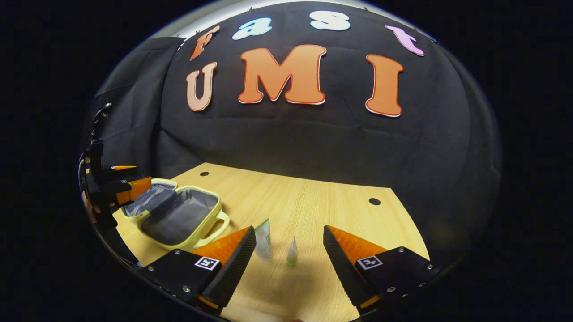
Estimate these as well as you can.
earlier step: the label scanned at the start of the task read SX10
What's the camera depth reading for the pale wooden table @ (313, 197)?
Close to 52.7cm.

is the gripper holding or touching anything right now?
no, nothing that i can see

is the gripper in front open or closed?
open

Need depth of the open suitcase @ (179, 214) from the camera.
I'd estimate 34.6cm.

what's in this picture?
a fisheye view of a pale wooden table with an open yellow case and a couple of small pointed items on it, orange and black gripper fingers in front, and colorful letters spelling "fast umi" on a black backdrop.

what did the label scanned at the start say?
the label read SX10.

